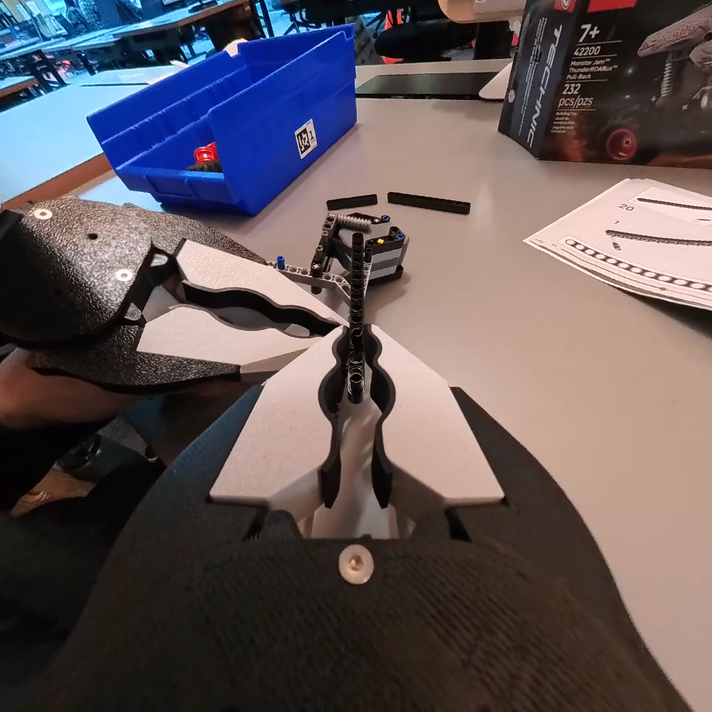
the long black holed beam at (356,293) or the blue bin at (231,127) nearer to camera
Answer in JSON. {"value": "long black holed beam"}
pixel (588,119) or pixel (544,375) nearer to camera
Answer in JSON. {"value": "pixel (544,375)"}
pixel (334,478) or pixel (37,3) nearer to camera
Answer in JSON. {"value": "pixel (334,478)"}
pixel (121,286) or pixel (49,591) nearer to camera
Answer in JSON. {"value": "pixel (121,286)"}
